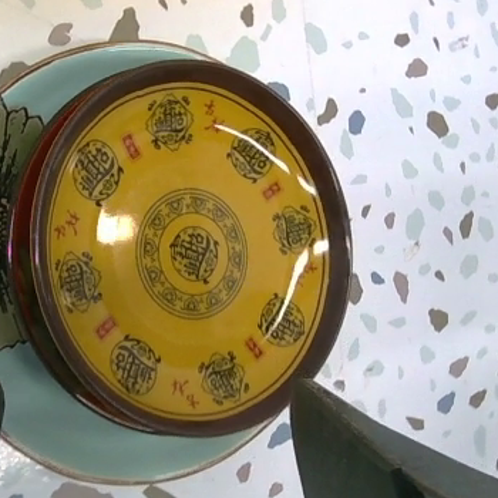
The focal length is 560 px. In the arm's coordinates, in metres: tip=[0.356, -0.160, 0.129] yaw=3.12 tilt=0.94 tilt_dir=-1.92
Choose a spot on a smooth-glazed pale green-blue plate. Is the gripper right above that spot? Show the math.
Smooth-glazed pale green-blue plate: at (54, 428)
Going straight down, the gripper lands at: (89, 370)
Gap right in the image ≈ -0.003 m
Gap up in the image ≈ -0.029 m
Image right, in the arm's axes = (cos(yaw), sin(yaw)) = (cos(3.12), sin(3.12)) = (-1.000, 0.022)
Image up, in the arm's axes = (-sin(yaw), cos(yaw)) = (-0.022, -1.000)
Move = gap right · image right + gap up · image up = -0.003 · (-1.000, 0.022) + (-0.029) · (-0.022, -1.000) = (0.004, 0.029) m
Target = tip + move = (0.356, -0.160) + (0.004, 0.029) = (0.360, -0.131) m
Length of the move = √(0.004² + 0.029²) = 0.029 m
Lined up (within 0.02 m)? 0.029 ≥ 0.02, so no
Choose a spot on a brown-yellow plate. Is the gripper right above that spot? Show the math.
Brown-yellow plate: at (189, 222)
Going straight down, the gripper lands at: (89, 370)
Gap right in the image ≈ 0.048 m
Gap up in the image ≈ 0.058 m
Image right, in the arm's axes = (cos(yaw), sin(yaw)) = (cos(3.12), sin(3.12)) = (-1.000, 0.022)
Image up, in the arm's axes = (-sin(yaw), cos(yaw)) = (-0.022, -1.000)
Move = gap right · image right + gap up · image up = 0.048 · (-1.000, 0.022) + 0.058 · (-0.022, -1.000) = (-0.049, -0.057) m
Target = tip + move = (0.356, -0.160) + (-0.049, -0.057) = (0.307, -0.217) m
Length of the move = √((-0.049)² + (-0.057)²) = 0.075 m
Lined up (within 0.02 m)? 0.075 ≥ 0.02, so no
